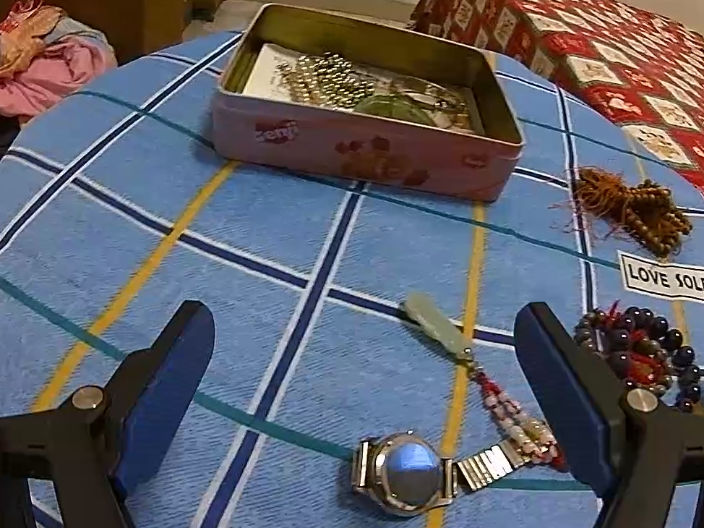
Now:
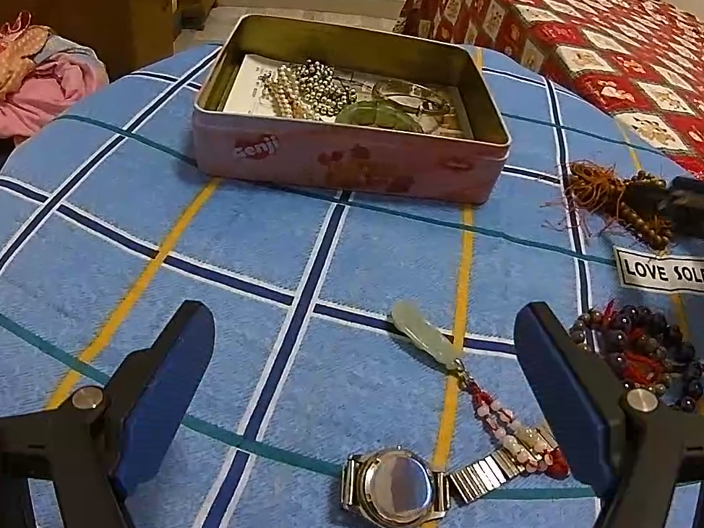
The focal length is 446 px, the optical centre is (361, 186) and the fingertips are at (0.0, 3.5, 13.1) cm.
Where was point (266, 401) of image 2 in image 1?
[277, 382]
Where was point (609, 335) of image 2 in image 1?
[613, 335]
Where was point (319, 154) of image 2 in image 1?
[338, 143]
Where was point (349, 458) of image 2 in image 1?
[360, 441]
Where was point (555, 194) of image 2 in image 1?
[563, 197]
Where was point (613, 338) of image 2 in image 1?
[617, 337]
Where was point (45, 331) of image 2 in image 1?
[54, 302]
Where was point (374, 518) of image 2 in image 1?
[384, 501]
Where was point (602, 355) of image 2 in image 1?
[605, 354]
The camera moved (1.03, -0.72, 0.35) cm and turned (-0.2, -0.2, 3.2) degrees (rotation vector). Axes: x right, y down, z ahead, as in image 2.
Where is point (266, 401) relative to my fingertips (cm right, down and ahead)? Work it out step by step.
In image 1: (277, 382)
Lens distortion: too large to triangulate
Depth by eye ~ 16.8 cm
Right of the camera ~ -4.0 cm
Down from the camera ~ 9.0 cm
Offset = (right, down, depth) - fingertips = (-4.0, 9.0, 16.8) - (0.0, 3.5, 13.1) = (-4.0, 5.5, 3.7) cm
Between the fingers? no
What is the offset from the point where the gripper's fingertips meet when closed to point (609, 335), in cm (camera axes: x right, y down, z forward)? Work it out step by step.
In image 1: (613, 335)
Lens distortion: too large to triangulate
Depth by eye ~ 20.2 cm
Right of the camera ~ 13.2 cm
Down from the camera ~ 8.0 cm
Offset = (right, down, depth) - fingertips = (13.2, 8.0, 20.2) - (0.0, 3.5, 13.1) = (13.2, 4.5, 7.1) cm
Between the fingers? no
